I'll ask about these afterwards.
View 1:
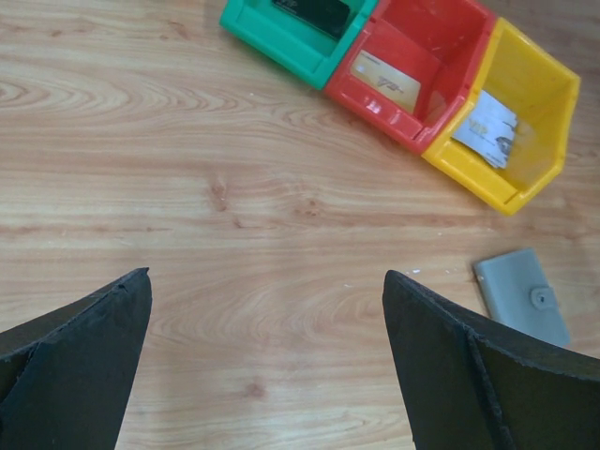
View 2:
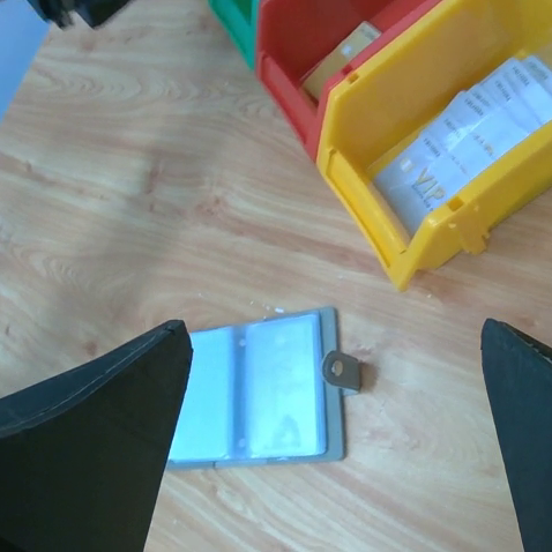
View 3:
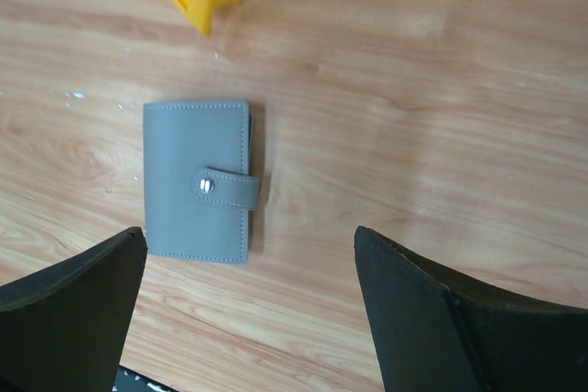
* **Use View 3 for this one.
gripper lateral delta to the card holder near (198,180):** 2.7 centimetres left
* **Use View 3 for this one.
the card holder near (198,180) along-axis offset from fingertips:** 7.0 centimetres
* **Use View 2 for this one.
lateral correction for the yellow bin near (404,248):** right
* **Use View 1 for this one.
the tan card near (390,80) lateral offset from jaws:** 13.8 centimetres right
